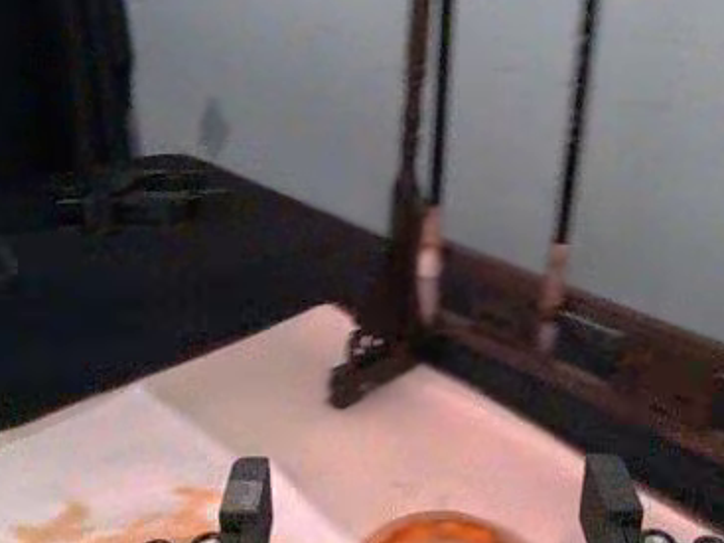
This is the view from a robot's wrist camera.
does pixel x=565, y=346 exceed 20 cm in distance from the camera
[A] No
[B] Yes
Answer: B
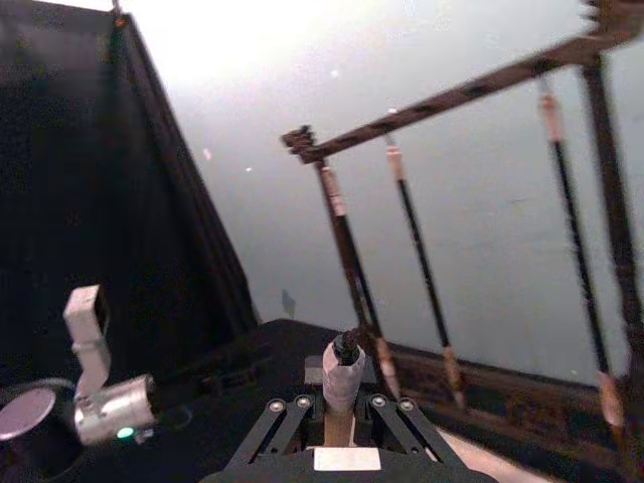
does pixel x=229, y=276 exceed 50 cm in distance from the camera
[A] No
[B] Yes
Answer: B
